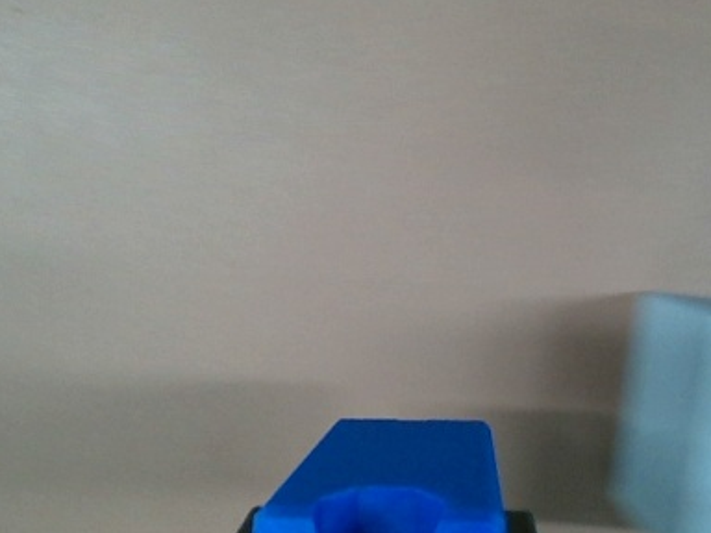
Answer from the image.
**Question:** quick q: the spot at pixel (215, 154) under 0.63 m from the cam? Return a boolean.
**Answer:** True

**Question:** Depth to the spot at pixel (504, 52), please. [meters]
**Answer:** 0.284 m

**Question:** Quick one: depth of the spot at pixel (373, 443) (meters)?
**Answer:** 0.172 m

**Question:** the depth at the spot at pixel (663, 165) (meters)?
**Answer:** 0.282 m

